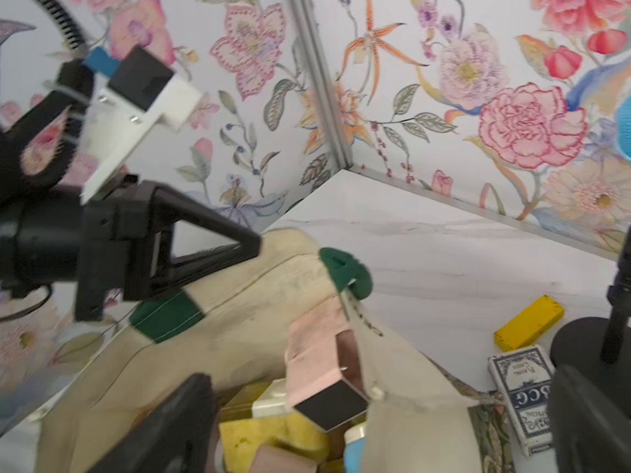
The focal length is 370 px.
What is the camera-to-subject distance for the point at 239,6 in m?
0.638

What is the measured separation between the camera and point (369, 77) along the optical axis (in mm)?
670

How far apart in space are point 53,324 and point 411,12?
713mm

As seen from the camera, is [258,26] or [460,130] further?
[258,26]

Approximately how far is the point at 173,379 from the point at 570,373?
0.345 meters

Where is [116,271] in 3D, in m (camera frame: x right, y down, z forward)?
(-0.110, 0.016, 0.234)

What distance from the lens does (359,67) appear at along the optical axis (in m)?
0.676

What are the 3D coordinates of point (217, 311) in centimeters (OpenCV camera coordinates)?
(-7.3, 5.3, 31.7)

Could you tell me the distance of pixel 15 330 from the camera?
634mm

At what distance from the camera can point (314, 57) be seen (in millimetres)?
731

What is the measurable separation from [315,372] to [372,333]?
0.068 meters

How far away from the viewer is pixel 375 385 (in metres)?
0.214

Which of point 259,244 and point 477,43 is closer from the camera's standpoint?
point 259,244

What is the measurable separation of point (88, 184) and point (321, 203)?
0.567 meters

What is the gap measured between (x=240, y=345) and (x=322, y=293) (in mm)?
92

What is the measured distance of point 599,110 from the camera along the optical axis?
393 millimetres

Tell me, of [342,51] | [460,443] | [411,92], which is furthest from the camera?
[342,51]

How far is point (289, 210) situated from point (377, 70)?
0.351 meters

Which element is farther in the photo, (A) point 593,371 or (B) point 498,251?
(B) point 498,251

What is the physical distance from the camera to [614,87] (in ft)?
1.205

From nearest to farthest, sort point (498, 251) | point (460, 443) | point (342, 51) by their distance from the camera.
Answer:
point (460, 443)
point (498, 251)
point (342, 51)

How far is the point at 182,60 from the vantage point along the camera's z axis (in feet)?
2.040

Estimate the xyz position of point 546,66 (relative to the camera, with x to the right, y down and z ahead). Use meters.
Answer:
(0.296, -0.203, 0.413)
